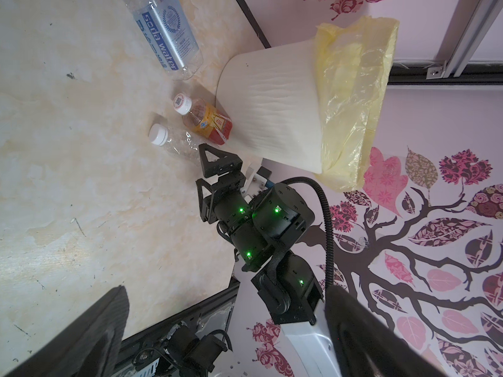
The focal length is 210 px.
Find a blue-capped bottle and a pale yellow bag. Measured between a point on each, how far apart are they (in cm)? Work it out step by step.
Blue-capped bottle: pixel (159, 16), depth: about 27.9 cm
Pale yellow bag: pixel (354, 50), depth: about 29.7 cm
Gap in the image plane: about 27.1 cm
Depth gap = 29.7 - 27.9 = 1.8 cm
Total distance = sqrt(gap in the image plane^2 + depth gap^2) = sqrt(27.1^2 + 1.8^2) = 27.2 cm
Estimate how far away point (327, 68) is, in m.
0.309
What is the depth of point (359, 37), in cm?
30.0
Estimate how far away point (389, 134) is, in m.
0.598
